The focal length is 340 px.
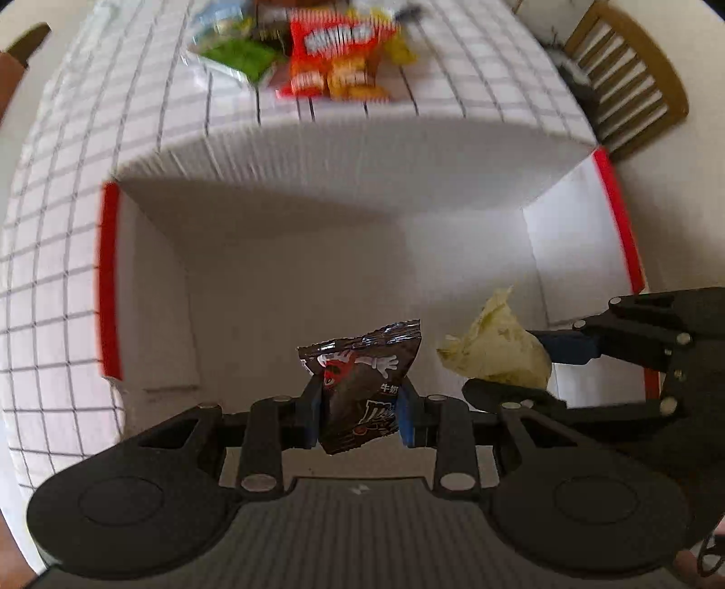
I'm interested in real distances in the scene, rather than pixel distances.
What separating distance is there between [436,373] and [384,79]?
0.27m

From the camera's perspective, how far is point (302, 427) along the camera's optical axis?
9.3 cm

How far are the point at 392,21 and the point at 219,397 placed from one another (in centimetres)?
41.1

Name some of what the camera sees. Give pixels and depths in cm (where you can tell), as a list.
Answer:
- yellow packet (496, 349): 15.4 cm
- green packet (239, 56): 24.2 cm
- open white box (295, 163): 16.1 cm
- wooden chair (635, 81)
- checked tablecloth (68, 158)

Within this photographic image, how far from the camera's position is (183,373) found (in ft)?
0.60

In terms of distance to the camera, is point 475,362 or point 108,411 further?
point 108,411

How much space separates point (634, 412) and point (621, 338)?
0.192 feet

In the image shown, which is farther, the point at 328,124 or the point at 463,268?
the point at 463,268

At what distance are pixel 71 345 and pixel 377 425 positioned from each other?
25.5 cm

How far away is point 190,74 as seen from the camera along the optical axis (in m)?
0.26

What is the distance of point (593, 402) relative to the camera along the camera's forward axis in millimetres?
193

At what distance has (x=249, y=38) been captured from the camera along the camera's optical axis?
25.1 cm

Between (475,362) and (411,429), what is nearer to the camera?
(411,429)

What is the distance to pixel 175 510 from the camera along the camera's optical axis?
47 millimetres

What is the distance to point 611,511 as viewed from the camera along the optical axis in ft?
0.14

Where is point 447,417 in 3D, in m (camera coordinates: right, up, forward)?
(0.024, -0.032, 0.087)

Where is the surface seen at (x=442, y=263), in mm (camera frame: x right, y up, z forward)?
(61, 28, 245)

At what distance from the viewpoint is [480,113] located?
0.28m
